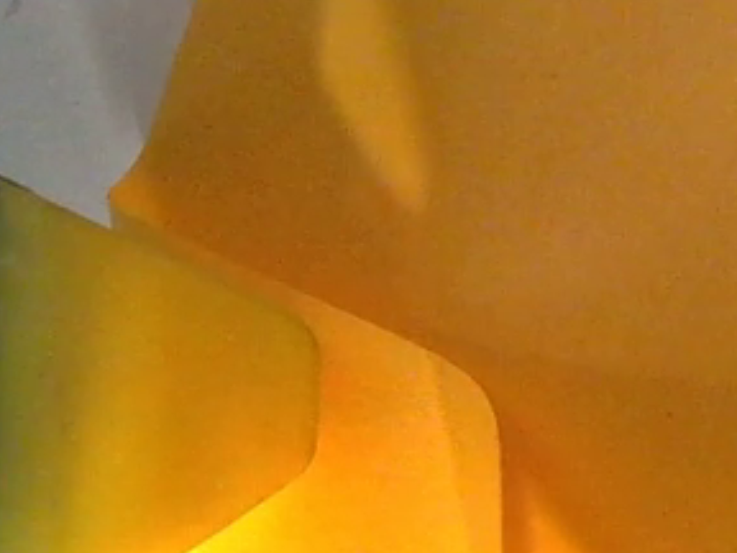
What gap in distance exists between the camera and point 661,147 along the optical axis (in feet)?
0.33

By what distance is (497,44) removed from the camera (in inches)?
4.51

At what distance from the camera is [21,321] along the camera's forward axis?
0.08 meters

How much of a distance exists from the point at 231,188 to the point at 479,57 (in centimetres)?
3.9

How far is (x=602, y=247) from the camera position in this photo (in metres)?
0.10

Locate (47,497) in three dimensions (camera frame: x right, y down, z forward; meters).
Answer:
(-0.023, 0.016, 0.077)

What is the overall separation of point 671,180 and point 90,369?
58 mm

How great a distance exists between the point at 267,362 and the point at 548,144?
3.8cm

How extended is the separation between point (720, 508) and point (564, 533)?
0.02 meters

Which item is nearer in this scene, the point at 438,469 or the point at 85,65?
the point at 438,469

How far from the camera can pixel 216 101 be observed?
0.14 metres

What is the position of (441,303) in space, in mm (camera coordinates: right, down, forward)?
(8, 3, 114)

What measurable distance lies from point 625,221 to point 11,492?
0.06 m

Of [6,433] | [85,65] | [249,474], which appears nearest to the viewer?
[6,433]

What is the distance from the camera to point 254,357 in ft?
0.32

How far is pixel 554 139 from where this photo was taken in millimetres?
108

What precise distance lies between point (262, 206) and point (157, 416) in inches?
2.02

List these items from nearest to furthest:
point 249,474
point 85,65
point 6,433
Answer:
point 6,433, point 249,474, point 85,65

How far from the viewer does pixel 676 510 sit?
0.10m

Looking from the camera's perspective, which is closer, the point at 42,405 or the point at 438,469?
the point at 42,405

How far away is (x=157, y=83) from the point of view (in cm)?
14.9

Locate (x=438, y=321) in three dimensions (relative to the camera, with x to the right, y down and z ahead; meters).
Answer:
(0.008, 0.005, 0.114)
